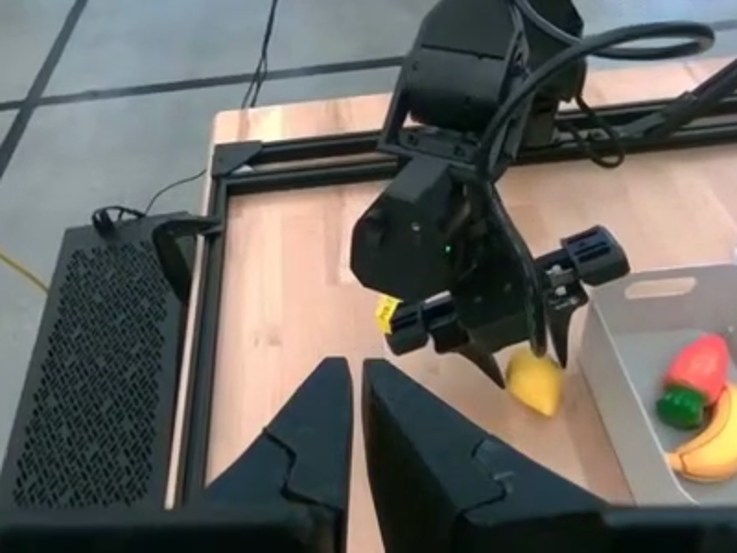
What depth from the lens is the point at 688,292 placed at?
528 millimetres

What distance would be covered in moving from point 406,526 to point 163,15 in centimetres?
333.4

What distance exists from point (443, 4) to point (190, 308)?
14.28 inches

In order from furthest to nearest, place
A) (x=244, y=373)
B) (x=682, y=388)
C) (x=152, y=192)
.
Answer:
(x=152, y=192) > (x=244, y=373) > (x=682, y=388)

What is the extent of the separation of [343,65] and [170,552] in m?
2.667

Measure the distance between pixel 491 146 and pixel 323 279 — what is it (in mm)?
288

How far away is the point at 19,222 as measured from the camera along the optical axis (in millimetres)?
1976

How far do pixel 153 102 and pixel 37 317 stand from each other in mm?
1128

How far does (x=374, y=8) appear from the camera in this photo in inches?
112.46

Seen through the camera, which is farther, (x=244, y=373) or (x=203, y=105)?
(x=203, y=105)

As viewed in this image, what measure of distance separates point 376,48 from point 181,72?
2.823 feet

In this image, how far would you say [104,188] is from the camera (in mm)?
2070

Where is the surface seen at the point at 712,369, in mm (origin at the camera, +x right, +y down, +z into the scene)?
(269, 74, 497)

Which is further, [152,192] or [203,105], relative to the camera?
[203,105]

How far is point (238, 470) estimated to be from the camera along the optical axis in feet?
0.209

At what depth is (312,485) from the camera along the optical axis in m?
0.061

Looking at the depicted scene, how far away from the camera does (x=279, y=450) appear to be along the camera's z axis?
0.069 m

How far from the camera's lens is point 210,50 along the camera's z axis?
268.0 centimetres

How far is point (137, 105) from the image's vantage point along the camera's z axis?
7.906 feet

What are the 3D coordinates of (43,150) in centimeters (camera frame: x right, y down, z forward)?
(-128.8, -50.1, 223.6)

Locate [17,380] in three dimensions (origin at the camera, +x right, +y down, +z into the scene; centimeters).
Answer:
(-97.3, 28.8, 154.8)

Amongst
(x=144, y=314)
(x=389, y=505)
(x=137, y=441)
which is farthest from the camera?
(x=144, y=314)
